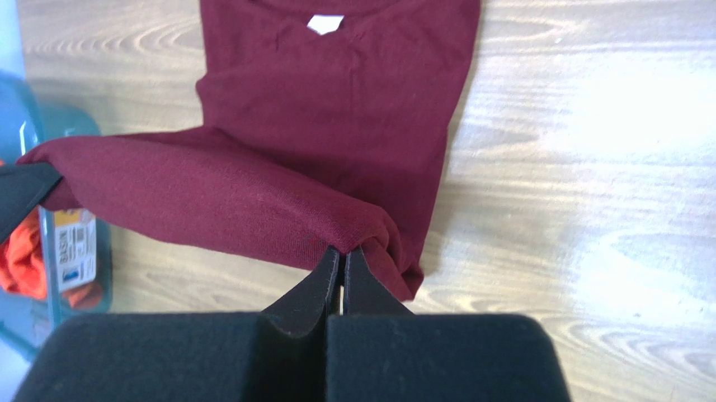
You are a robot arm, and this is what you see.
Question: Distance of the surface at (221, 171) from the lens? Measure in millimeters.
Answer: About 180 mm.

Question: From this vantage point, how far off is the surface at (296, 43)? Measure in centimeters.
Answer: 31.7 cm.

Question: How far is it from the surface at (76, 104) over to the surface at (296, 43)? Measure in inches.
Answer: I get 14.0 in.

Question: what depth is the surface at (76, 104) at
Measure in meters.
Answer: 0.476 m or so.

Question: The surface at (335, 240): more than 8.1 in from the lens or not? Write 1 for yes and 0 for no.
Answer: 0

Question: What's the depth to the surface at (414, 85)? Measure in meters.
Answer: I'd estimate 0.281 m.

